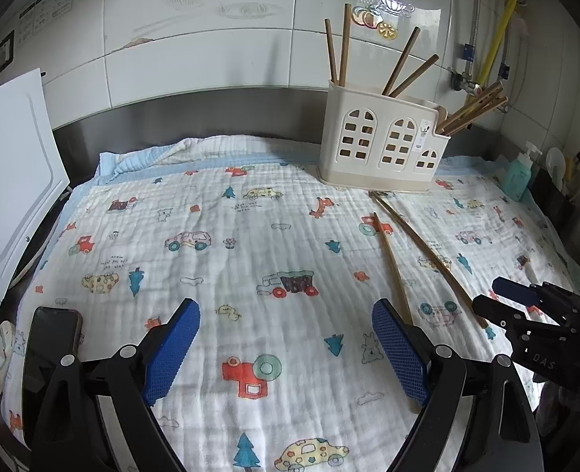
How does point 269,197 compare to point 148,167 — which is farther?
point 148,167

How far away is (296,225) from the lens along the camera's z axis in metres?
0.269

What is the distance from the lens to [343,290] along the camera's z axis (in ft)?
0.701

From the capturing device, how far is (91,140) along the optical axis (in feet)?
1.020

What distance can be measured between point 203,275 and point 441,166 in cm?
52.2

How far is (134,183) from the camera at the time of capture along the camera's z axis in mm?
313

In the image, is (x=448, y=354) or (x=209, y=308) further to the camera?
(x=209, y=308)

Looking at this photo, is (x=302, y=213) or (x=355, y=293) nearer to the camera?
(x=355, y=293)

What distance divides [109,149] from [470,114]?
0.601 meters

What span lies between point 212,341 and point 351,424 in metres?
0.124

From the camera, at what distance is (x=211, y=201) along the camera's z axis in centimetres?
28.9

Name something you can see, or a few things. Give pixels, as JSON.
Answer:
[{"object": "white board", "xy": [6, 178]}]

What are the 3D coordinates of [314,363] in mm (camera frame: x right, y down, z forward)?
(19, 96, 164)

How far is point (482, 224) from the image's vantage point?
30.9 centimetres

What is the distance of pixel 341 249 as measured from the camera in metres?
0.250

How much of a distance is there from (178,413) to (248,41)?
46.9cm

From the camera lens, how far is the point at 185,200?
290 millimetres

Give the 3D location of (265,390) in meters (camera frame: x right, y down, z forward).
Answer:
(-0.017, 0.110, 0.145)
